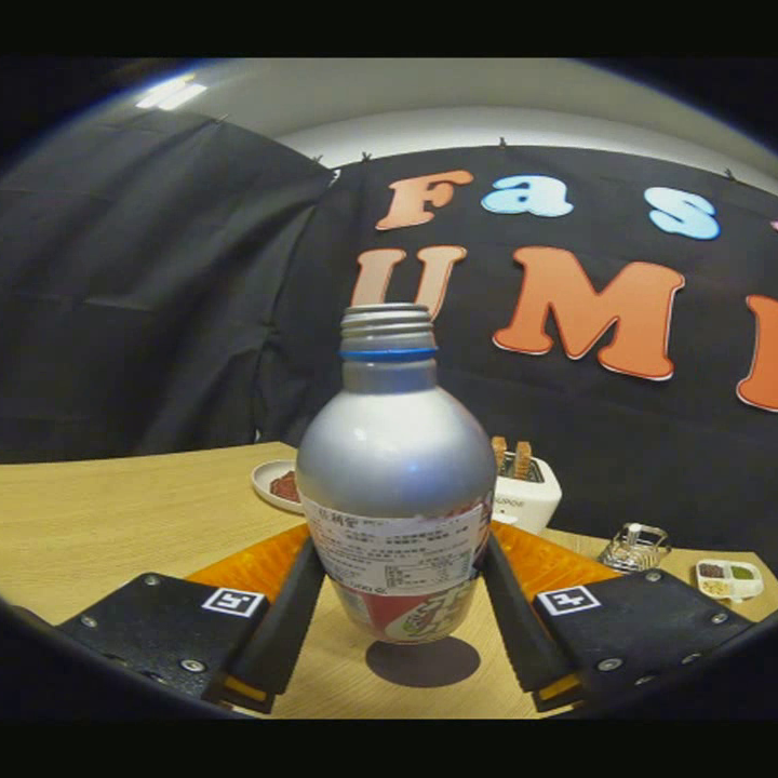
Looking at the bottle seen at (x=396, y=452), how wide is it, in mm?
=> I'd put it at 61 millimetres.
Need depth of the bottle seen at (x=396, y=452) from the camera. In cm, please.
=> About 9.4 centimetres.
